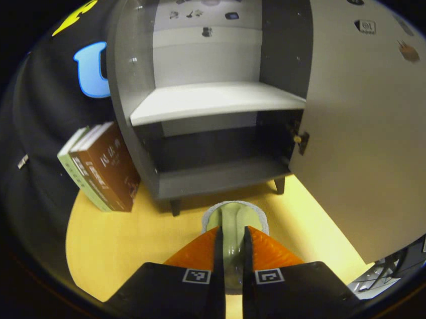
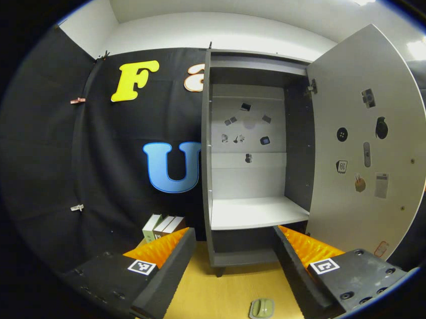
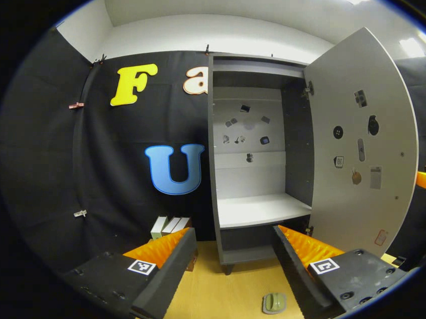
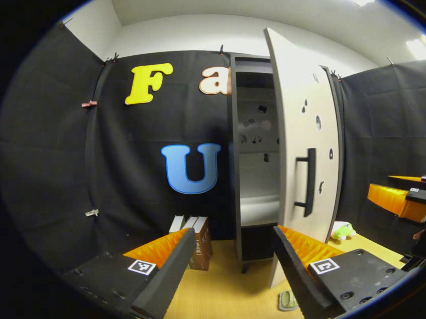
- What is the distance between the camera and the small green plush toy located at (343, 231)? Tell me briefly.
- The depth is 22.0 inches.
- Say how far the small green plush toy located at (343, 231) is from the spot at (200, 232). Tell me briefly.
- Approximately 29.0 inches.
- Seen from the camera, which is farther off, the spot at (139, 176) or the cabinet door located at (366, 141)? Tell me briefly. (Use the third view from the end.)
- The spot at (139, 176), it's more distant.
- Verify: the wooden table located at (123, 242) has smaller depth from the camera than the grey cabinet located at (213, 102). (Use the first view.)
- No.
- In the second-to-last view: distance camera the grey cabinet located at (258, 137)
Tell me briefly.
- Approximately 30.1 inches.
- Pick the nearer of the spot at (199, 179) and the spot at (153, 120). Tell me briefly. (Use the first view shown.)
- The spot at (153, 120) is closest.
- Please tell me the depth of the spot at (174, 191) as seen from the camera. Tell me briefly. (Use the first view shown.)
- Around 13.9 inches.
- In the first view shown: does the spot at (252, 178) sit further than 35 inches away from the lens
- No.
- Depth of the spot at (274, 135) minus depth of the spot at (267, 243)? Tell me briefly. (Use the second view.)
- I'd say 6.6 inches.
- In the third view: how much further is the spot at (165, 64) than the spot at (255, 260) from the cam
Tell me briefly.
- Something like 13.5 inches.
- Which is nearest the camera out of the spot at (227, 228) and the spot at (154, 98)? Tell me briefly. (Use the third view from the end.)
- The spot at (227, 228) is the nearer one.
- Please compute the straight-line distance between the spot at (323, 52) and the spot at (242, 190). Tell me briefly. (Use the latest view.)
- Around 60.9 inches, point to point.
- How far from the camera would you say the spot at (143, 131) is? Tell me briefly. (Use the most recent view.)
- Estimated at 32.4 inches.
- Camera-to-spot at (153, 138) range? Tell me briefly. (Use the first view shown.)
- It's 15.7 inches away.
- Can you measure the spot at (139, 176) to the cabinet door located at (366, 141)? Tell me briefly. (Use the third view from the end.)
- Around 37.8 inches, point to point.
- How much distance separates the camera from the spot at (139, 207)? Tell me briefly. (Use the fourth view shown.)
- Maybe 32.7 inches.
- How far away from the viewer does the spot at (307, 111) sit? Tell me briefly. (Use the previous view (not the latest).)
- Roughly 20.4 inches from the viewpoint.
